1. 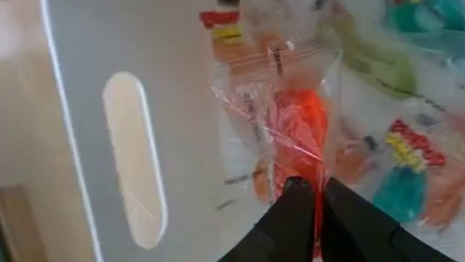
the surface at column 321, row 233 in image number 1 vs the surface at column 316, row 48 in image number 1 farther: The surface at column 316, row 48 in image number 1.
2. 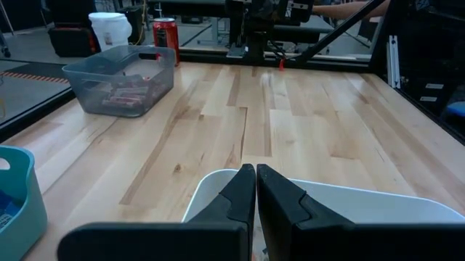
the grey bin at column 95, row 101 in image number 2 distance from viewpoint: 42cm.
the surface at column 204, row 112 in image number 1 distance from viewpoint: 16cm.
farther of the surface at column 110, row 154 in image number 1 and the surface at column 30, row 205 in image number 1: The surface at column 30, row 205 in image number 1.
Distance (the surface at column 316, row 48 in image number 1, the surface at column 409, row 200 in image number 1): 7cm.
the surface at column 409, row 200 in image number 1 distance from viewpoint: 14cm.
